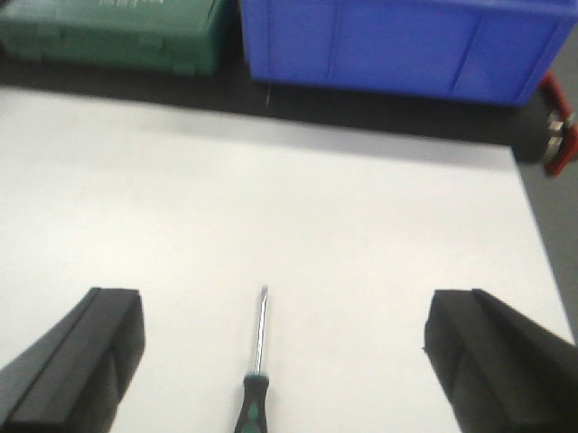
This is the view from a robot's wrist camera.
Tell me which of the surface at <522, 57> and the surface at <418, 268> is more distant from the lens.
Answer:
The surface at <522, 57>.
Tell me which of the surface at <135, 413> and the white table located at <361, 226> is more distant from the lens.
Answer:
The white table located at <361, 226>.
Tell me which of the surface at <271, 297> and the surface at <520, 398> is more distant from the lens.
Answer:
The surface at <271, 297>.
